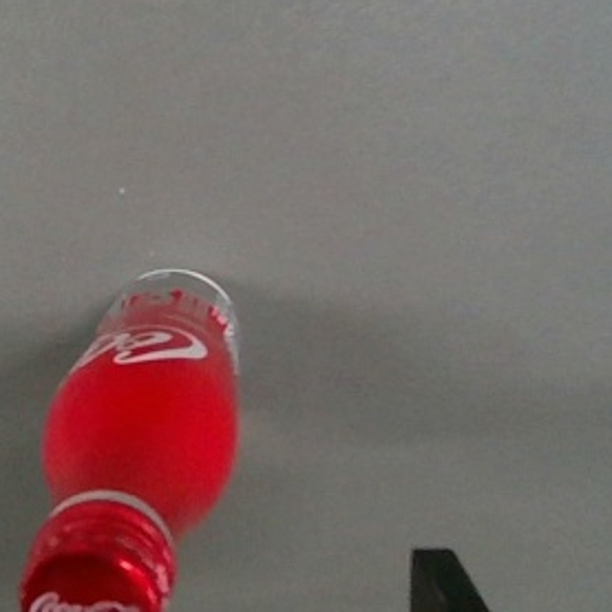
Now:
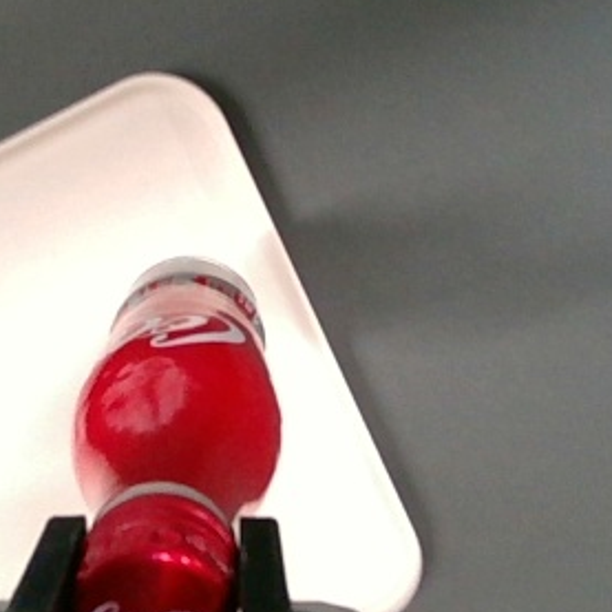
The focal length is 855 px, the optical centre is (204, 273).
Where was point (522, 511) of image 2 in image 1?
out of view
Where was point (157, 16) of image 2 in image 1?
out of view
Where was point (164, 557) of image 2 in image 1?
moved
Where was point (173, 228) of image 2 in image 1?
out of view
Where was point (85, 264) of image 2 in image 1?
out of view
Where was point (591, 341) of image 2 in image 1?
out of view
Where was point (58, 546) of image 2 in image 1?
on the gripper
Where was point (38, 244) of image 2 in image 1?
out of view
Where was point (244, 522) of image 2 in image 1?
on the gripper
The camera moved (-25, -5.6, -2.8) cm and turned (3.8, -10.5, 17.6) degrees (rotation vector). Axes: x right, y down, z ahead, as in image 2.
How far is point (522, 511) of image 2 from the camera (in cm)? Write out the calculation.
In image 1: out of view, so can't triangulate
Depth by eye ≈ 36.6 cm
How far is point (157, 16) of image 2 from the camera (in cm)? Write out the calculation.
In image 1: out of view, so can't triangulate
Depth by eye ≈ 35.5 cm
